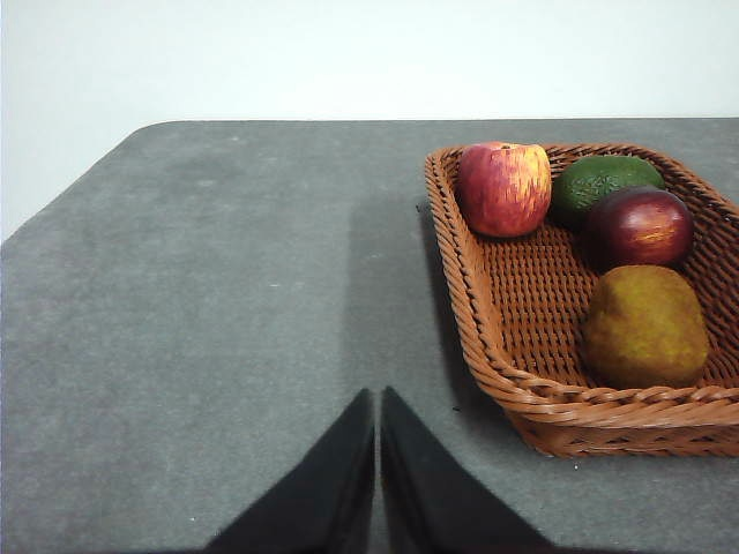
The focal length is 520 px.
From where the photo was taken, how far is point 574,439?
22.5 cm

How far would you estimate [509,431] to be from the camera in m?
0.26

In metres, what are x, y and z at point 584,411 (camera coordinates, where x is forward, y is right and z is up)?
(0.199, 0.078, -0.050)

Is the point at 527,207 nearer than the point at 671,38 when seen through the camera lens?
Yes

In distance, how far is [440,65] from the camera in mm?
667

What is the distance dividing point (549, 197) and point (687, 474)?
206mm

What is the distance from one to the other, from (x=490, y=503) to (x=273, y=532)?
0.03 meters

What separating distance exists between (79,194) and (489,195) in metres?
0.38

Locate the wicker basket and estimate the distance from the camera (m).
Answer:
(485,336), 0.230 m

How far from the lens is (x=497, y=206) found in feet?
1.22

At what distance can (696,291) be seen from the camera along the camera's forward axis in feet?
1.10

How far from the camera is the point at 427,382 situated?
291 mm

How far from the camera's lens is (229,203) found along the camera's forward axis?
48.5cm

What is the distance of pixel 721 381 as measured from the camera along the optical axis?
0.28 metres

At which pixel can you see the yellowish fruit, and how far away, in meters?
[644, 327], 0.246 meters

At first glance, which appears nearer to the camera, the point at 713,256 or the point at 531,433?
the point at 531,433

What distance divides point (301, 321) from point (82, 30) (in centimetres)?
53.2

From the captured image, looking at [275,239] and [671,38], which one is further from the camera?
[671,38]

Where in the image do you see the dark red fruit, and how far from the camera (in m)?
[637, 226], 0.330 m

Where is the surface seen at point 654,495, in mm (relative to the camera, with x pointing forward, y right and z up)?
(234, 122, -97)
